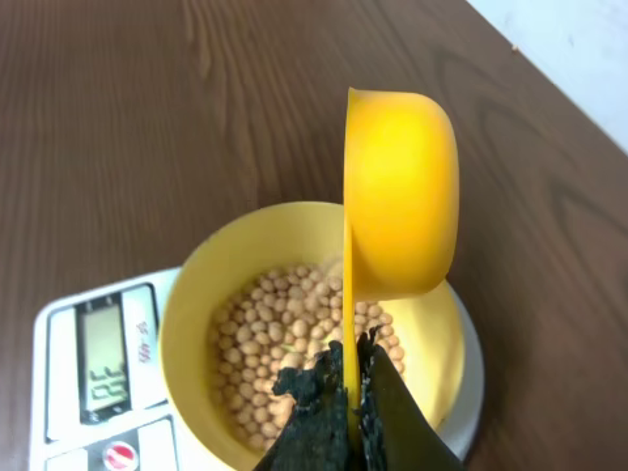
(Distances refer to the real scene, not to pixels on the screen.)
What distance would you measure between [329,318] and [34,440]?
0.471ft

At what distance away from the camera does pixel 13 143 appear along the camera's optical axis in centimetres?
31.9

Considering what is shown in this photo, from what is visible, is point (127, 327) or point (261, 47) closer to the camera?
point (127, 327)

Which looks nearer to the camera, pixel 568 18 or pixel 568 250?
pixel 568 250

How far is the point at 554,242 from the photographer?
309 millimetres

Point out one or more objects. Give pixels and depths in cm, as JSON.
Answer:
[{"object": "bright yellow scoop", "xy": [399, 183], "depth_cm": 10.3}, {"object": "bowl", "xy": [233, 281], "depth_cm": 20.8}]

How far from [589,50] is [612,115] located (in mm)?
68

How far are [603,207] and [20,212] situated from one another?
43.4 centimetres

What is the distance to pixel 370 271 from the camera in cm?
11.0

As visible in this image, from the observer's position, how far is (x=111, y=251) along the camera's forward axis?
0.902 feet

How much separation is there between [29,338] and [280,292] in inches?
5.66

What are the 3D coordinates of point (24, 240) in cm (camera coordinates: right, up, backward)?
(-18.0, -0.3, -27.5)

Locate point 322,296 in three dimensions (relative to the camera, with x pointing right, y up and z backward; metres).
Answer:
(0.005, -0.031, -0.216)

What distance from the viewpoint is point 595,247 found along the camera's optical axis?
0.310 metres

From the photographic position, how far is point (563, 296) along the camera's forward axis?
0.283 metres

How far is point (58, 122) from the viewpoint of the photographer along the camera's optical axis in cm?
33.6

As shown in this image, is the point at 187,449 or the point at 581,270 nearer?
the point at 187,449

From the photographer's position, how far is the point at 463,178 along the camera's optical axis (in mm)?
341
